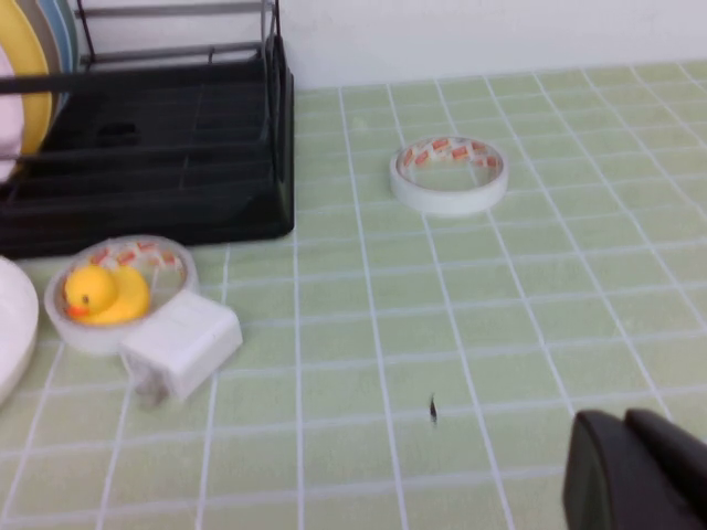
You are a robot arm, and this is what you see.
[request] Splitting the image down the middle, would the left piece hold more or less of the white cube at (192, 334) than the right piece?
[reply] more
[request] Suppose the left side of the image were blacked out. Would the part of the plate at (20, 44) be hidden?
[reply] yes
